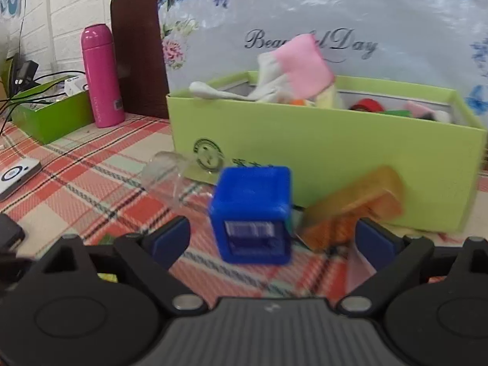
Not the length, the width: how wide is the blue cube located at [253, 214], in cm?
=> 5.3 centimeters.
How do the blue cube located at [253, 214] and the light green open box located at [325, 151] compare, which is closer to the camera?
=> The blue cube.
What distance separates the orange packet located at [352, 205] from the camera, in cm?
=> 18.4 centimeters.
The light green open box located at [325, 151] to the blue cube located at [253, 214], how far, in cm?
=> 7.3 centimeters.
